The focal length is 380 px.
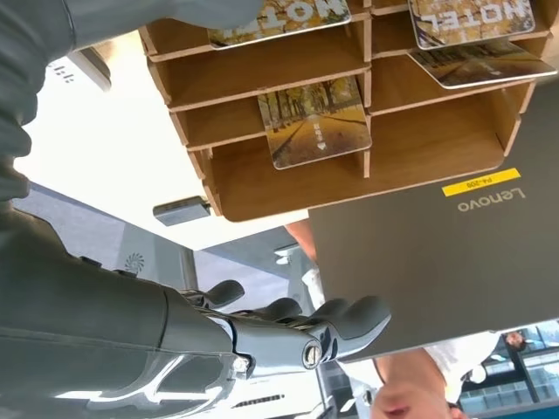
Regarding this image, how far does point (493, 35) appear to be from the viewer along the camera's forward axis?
168 mm

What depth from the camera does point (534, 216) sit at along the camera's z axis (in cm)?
34.2

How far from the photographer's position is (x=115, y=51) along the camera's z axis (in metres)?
0.28

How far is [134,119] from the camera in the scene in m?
0.36

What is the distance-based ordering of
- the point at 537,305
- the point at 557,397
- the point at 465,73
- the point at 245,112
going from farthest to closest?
the point at 557,397, the point at 537,305, the point at 245,112, the point at 465,73

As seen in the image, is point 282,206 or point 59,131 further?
point 59,131

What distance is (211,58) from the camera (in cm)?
19.8

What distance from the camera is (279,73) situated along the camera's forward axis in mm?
191

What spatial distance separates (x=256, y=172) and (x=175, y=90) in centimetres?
10.0

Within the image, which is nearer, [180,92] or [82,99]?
[180,92]

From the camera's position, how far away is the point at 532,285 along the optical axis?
1.018 feet

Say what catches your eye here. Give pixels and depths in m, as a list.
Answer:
- box (281, 183): 0.273 m

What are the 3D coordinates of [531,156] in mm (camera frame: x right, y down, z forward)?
(256, -54, 377)

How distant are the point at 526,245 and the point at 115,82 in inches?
15.02

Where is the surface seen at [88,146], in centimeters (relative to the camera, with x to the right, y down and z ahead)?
(-19.1, -6.3, 37.8)

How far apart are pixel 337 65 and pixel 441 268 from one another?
0.766 feet

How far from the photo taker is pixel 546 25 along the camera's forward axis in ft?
0.62

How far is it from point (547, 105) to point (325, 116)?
1.092 ft
